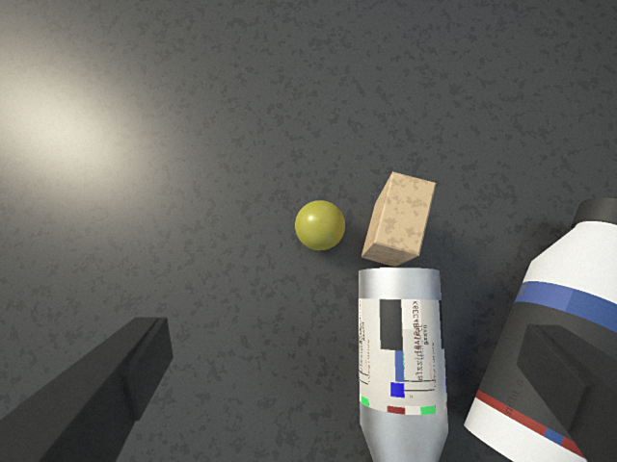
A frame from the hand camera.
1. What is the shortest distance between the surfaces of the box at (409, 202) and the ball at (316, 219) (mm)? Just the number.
14
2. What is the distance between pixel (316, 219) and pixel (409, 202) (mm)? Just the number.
51
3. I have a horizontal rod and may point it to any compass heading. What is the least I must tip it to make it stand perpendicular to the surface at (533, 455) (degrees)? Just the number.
67
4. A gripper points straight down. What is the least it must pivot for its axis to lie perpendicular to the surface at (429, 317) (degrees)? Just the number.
30
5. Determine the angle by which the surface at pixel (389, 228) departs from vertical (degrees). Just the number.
90
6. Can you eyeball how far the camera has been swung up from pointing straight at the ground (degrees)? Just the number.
11
